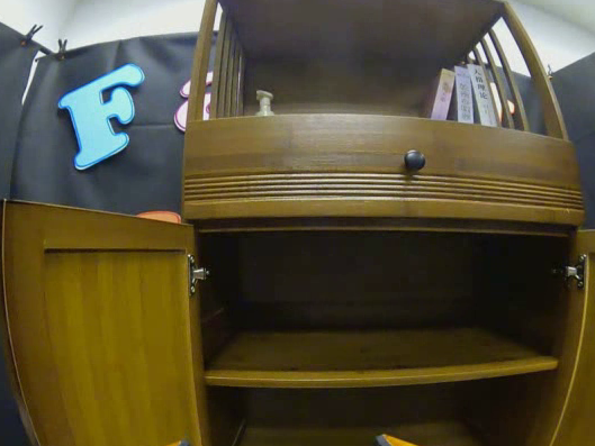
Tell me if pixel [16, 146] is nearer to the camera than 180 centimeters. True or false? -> True.
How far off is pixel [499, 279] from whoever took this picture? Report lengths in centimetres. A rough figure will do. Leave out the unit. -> 61
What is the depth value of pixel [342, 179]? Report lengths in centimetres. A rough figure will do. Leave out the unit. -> 41
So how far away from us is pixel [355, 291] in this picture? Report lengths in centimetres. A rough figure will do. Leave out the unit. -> 75
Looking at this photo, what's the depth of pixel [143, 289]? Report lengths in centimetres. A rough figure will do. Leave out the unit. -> 31
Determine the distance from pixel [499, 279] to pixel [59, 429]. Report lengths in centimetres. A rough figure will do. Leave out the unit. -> 71
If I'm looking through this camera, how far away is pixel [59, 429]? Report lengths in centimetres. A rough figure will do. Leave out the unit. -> 16
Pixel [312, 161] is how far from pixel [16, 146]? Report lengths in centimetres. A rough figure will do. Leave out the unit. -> 88
